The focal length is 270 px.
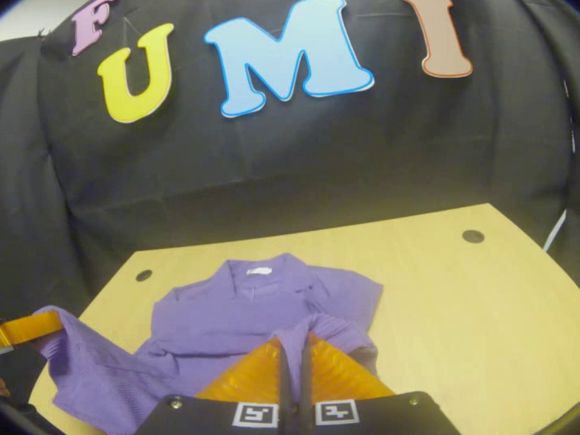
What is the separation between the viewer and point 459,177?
1.818 ft

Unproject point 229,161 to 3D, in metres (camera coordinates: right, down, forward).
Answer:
(-0.147, -0.154, 0.600)

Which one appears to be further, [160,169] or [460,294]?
[160,169]

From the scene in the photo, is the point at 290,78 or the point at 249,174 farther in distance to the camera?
the point at 249,174

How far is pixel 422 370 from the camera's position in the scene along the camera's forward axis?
243 millimetres

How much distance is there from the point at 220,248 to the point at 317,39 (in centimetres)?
64.2

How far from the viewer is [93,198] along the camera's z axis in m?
0.722

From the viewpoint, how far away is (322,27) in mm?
407

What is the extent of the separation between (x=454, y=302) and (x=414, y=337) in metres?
0.101

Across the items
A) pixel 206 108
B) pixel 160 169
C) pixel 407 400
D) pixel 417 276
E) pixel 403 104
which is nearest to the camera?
pixel 407 400

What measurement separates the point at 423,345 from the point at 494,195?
55.2 cm

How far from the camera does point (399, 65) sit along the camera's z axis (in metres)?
0.430

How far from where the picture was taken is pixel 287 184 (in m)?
0.613

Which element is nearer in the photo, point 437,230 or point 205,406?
point 205,406

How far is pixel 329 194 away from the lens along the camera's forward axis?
2.022ft

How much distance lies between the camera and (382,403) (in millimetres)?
61

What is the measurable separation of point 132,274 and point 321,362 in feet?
2.385

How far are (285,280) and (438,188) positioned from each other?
45.5 cm

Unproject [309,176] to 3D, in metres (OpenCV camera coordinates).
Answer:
(0.046, -0.109, 0.598)

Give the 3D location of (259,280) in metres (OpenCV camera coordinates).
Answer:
(-0.063, 0.148, 0.517)

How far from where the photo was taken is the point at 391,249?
51.0 cm

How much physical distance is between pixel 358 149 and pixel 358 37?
29.8 centimetres

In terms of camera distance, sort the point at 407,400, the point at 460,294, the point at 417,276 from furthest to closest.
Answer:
the point at 417,276, the point at 460,294, the point at 407,400
